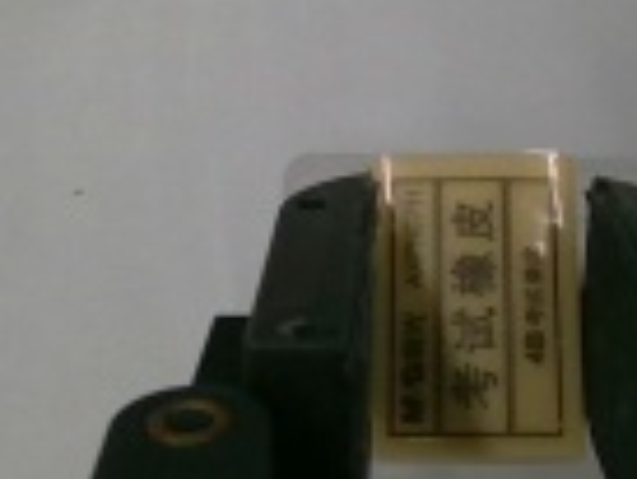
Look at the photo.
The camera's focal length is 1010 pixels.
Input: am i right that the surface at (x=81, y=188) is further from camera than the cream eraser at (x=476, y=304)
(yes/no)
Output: Yes.
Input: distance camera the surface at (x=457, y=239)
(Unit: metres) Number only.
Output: 0.09
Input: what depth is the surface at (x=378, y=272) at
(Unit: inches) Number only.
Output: 4
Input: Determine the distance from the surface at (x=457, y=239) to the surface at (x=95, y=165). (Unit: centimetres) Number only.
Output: 9
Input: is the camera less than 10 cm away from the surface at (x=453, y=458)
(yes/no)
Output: Yes.
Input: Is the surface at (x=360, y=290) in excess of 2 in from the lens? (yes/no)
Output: Yes.
